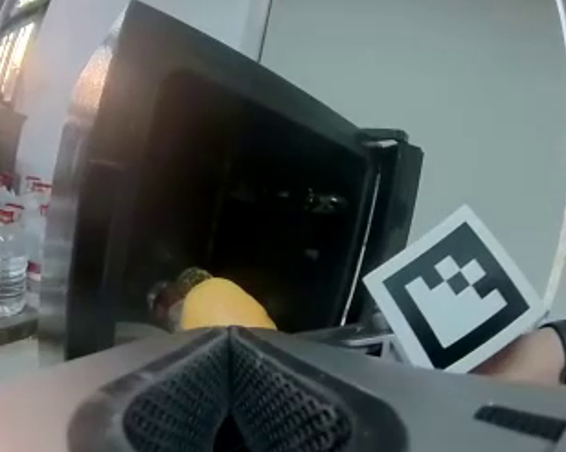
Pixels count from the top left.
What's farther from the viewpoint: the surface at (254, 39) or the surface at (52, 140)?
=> The surface at (52, 140), by depth.
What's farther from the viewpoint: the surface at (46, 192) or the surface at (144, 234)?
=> The surface at (46, 192), by depth.
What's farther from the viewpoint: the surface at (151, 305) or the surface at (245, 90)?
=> The surface at (151, 305), by depth.
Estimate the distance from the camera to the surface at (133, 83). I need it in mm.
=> Looks like 153 millimetres.
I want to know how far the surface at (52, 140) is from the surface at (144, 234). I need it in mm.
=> My estimate is 2143 millimetres.
